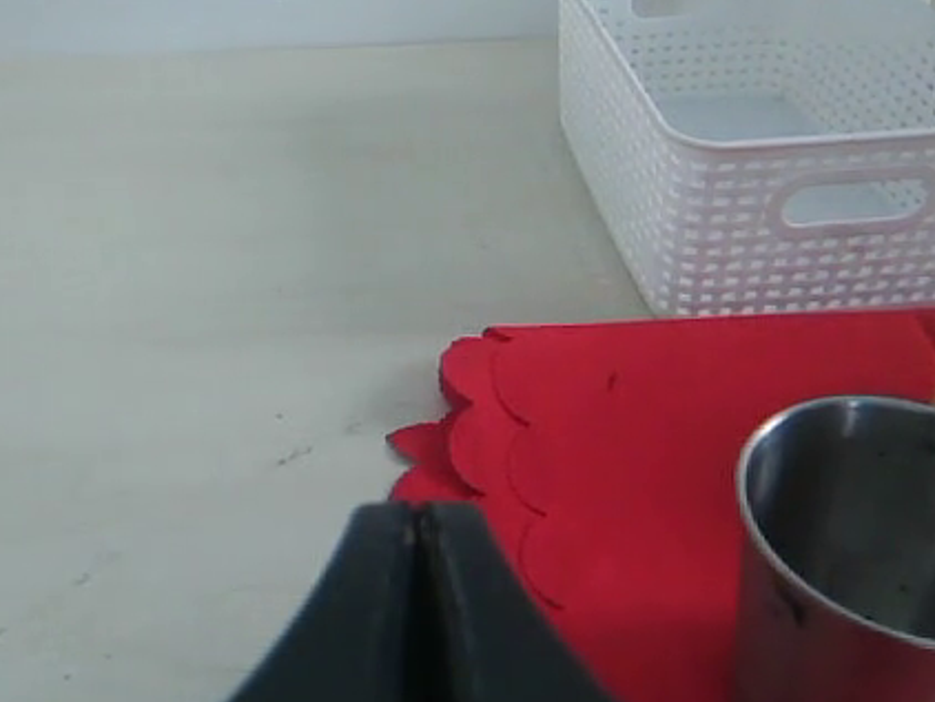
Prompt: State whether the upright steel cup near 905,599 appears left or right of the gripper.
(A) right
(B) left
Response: A

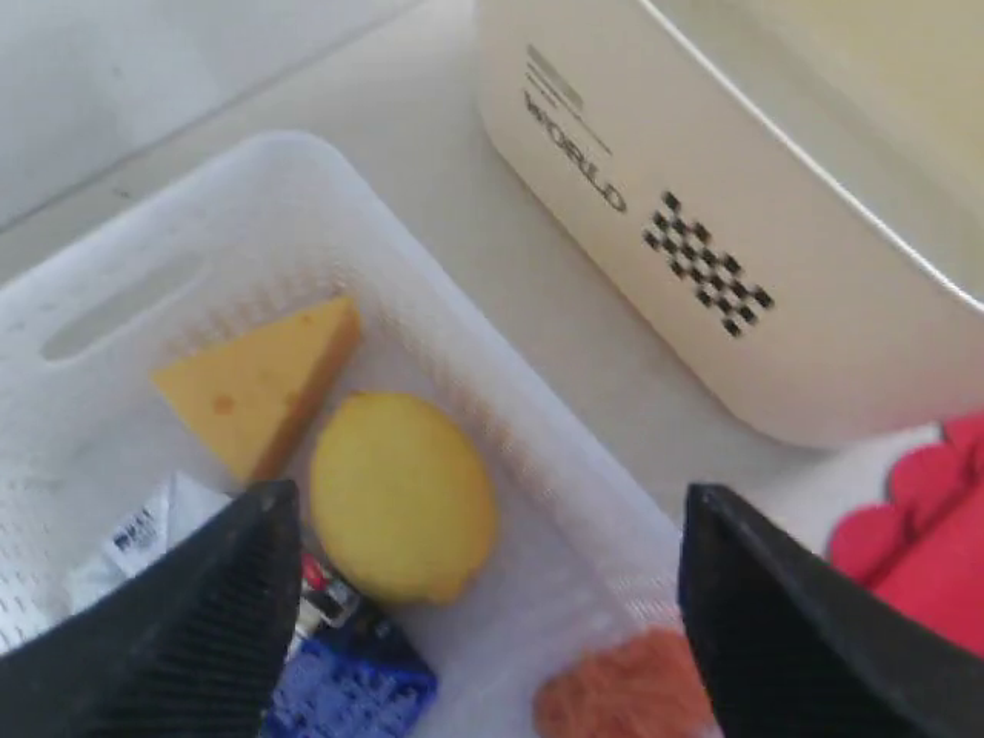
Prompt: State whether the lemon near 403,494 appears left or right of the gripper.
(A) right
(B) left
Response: B

